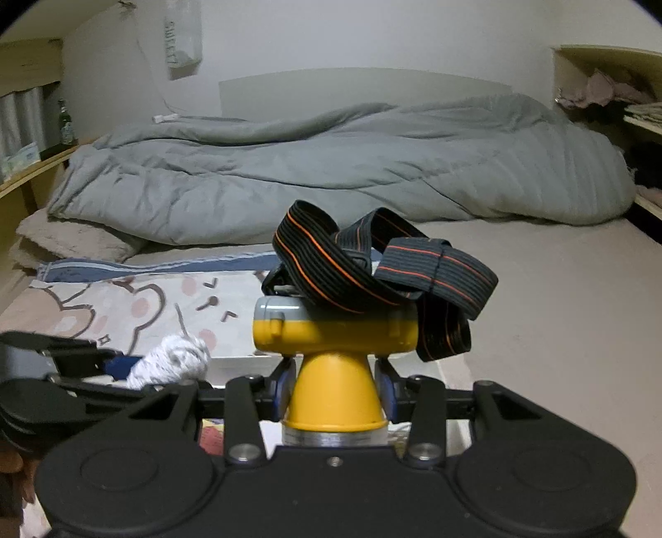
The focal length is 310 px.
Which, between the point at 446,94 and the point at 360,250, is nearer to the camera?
the point at 360,250

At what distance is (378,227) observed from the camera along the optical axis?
13.3 centimetres

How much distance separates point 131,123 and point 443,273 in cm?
142.0

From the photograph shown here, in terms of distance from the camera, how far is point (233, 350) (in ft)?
1.32

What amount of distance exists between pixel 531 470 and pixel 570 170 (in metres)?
0.94

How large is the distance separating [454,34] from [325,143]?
29.84 inches

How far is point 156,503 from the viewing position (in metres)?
0.04

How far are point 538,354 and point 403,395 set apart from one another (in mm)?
373

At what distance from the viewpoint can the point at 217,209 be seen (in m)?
0.66

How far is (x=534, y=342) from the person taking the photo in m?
0.38

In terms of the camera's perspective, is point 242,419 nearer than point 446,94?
Yes

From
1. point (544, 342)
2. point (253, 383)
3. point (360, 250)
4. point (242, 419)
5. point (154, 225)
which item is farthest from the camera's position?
point (154, 225)

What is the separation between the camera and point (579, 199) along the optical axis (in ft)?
2.06

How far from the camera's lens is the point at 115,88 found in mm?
843

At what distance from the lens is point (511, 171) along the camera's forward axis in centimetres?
65.1

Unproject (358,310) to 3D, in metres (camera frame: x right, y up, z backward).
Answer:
(0.008, -0.008, -0.111)

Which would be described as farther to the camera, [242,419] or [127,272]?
[127,272]

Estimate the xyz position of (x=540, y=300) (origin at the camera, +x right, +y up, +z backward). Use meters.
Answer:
(0.347, -0.021, -0.446)

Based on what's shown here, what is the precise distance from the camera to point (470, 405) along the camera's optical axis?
0.282 ft

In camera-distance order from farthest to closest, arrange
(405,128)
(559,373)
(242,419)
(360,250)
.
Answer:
(405,128)
(559,373)
(360,250)
(242,419)

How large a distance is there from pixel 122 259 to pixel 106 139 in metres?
0.48

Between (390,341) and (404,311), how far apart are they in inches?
0.50

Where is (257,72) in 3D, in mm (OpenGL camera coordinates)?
(-295, 798, -909)
